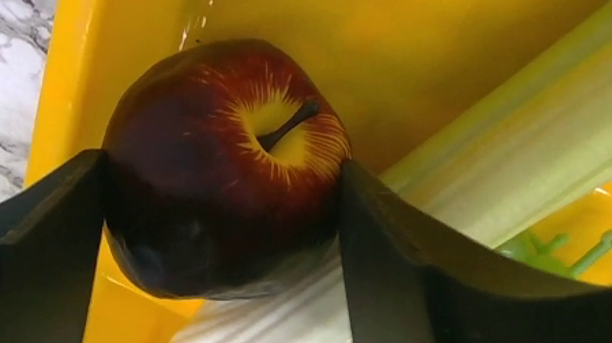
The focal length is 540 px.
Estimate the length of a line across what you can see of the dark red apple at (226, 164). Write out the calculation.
Physical span ≈ 6.2 cm
Edges: (226, 41), (226, 298)
Apparent span = 298 - 41 = 257 px
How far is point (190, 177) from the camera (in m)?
0.11
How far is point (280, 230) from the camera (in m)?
0.12
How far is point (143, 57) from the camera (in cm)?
16.4
